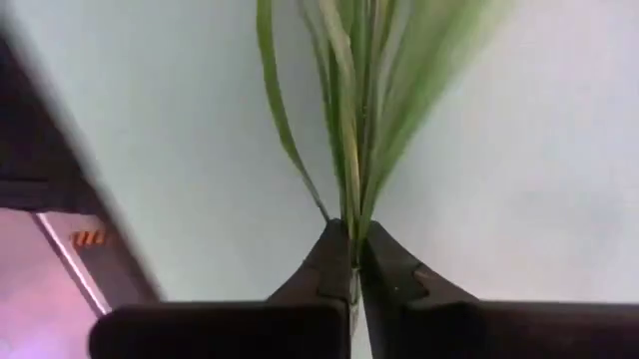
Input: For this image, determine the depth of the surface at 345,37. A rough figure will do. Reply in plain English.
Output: Seen from the camera, the surface at 345,37 lies at a depth of 94mm.
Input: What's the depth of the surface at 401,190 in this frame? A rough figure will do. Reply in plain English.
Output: Seen from the camera, the surface at 401,190 lies at a depth of 110mm.
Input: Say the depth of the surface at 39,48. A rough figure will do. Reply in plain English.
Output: The camera's distance to the surface at 39,48 comes out to 123mm.
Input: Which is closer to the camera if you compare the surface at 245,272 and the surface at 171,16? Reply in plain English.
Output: Looking at the surface at 245,272 and the surface at 171,16, the camera sits closer to the surface at 171,16.
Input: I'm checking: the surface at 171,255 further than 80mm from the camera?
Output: yes
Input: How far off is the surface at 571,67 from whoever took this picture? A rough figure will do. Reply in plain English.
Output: The surface at 571,67 lies at roughly 87mm from the camera.
